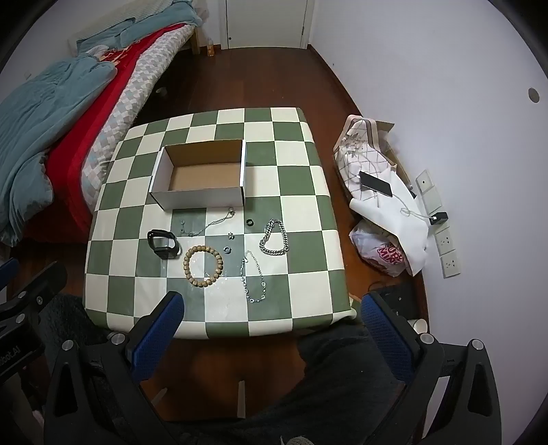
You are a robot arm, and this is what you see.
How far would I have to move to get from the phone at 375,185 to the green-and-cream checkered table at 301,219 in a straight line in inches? The Euclidean distance from the phone at 375,185 to the green-and-cream checkered table at 301,219 measures 20 in.
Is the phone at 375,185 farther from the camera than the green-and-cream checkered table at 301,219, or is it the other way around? Seen from the camera, of the phone at 375,185 and the green-and-cream checkered table at 301,219 the further one is the phone.
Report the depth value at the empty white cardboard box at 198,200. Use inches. The depth at the empty white cardboard box at 198,200 is 15 in.
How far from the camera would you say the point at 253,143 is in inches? From where the picture was taken, the point at 253,143 is about 19 in away.
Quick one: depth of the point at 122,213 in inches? The point at 122,213 is at a depth of 16 in.
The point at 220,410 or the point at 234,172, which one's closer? Measured from the camera, the closer of the point at 234,172 and the point at 220,410 is the point at 234,172.
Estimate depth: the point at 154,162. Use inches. The distance between the lens and the point at 154,162 is 18 in.
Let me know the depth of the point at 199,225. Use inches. Along the camera's viewing axis, the point at 199,225 is 16 in out.
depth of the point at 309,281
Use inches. Relative to the camera, the point at 309,281 sits at a depth of 15 in.
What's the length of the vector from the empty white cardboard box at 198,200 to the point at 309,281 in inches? The actual distance between the empty white cardboard box at 198,200 and the point at 309,281 is close to 10 in.
